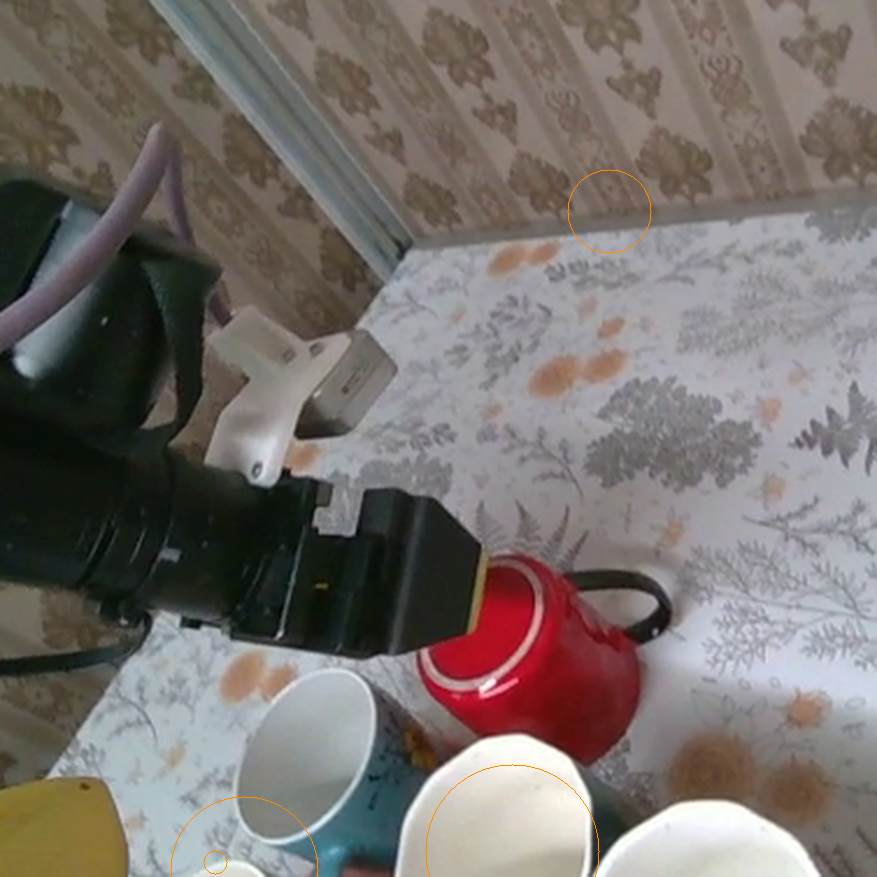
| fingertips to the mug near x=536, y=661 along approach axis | 27 cm |
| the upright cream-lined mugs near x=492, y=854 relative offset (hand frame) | 3 cm to the left; 22 cm down; 19 cm forward |
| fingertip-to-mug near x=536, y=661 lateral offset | 1 cm to the left |
